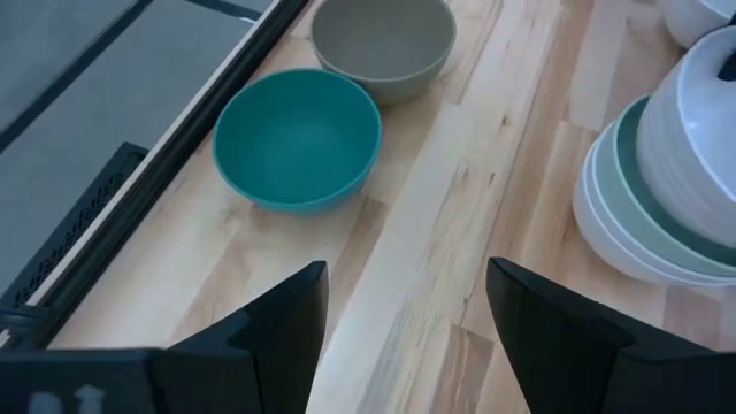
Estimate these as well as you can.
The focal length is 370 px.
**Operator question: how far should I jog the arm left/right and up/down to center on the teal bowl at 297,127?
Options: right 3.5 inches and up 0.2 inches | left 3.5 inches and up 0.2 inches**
left 3.5 inches and up 0.2 inches

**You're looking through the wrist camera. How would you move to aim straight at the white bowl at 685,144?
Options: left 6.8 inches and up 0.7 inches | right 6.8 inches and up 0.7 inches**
right 6.8 inches and up 0.7 inches

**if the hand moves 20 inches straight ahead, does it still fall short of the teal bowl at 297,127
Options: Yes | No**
No

